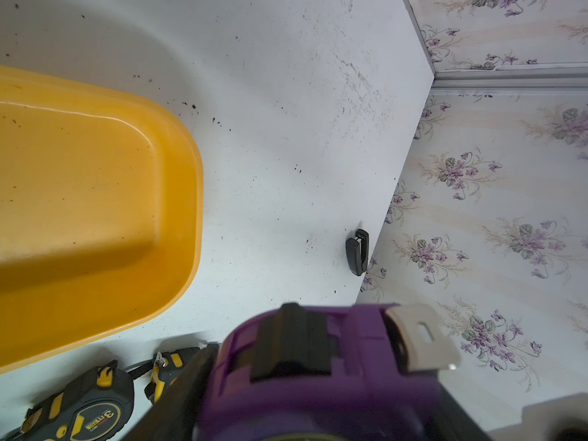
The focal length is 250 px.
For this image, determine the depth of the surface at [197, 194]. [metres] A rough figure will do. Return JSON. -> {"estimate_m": 0.21}
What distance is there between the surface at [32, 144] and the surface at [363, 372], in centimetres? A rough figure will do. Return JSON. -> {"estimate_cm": 25}
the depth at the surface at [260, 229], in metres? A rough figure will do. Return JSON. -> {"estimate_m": 0.35}
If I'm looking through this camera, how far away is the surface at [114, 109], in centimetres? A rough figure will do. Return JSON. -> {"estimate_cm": 20}
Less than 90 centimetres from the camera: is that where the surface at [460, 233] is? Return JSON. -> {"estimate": true}
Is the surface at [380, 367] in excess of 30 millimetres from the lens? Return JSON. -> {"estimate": true}
